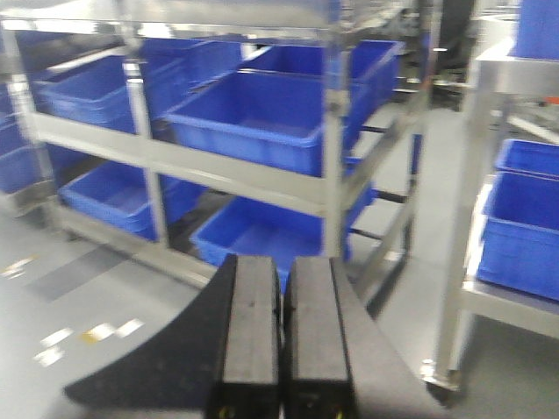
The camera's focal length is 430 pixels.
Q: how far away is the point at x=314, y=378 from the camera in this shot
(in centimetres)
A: 7.1cm.
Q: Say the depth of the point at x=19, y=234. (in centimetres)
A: I'd say 189.7cm.
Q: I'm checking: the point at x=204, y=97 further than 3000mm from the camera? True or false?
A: False
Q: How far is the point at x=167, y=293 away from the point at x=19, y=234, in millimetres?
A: Close to 837mm.
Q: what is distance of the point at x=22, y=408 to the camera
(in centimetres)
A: That's 113.4cm.
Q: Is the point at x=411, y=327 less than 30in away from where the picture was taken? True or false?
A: False
